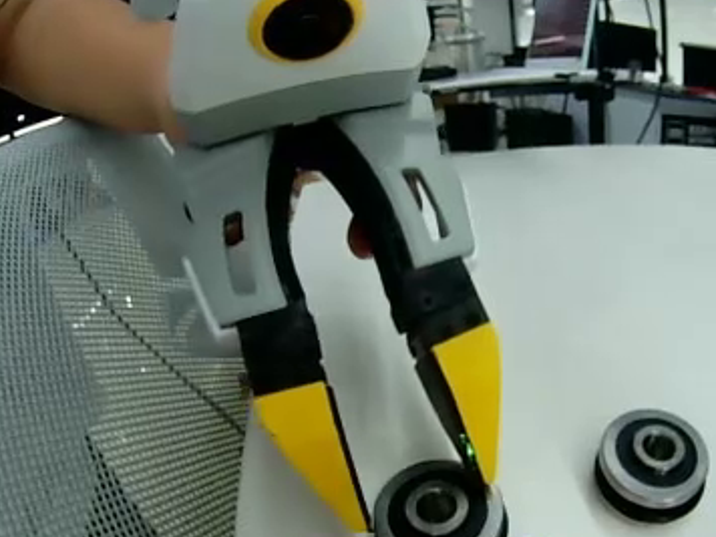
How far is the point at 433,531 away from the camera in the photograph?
0.344 ft

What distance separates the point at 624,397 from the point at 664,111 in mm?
2071

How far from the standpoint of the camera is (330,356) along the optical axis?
22.6cm

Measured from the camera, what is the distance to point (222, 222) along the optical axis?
122mm

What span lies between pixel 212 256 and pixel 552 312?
183 millimetres

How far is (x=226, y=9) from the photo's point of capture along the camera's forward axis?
0.292ft

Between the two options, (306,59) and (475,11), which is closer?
(306,59)

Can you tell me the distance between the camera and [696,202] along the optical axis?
0.332 m

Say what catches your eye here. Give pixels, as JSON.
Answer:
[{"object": "rubber ring", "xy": [391, 525]}]

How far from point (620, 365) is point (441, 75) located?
779 mm

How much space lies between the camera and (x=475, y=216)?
0.359 metres

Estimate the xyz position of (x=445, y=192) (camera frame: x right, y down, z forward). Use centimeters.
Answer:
(2.7, -2.4, 13.0)

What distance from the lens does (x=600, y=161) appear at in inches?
18.86

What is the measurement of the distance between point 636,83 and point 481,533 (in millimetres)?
2499

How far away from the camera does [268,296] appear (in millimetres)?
117

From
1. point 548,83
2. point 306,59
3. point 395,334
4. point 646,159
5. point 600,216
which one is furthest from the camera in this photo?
point 548,83

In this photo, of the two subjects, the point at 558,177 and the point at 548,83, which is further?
the point at 548,83

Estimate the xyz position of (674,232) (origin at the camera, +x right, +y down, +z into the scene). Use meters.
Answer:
(0.257, -0.040, 0.281)
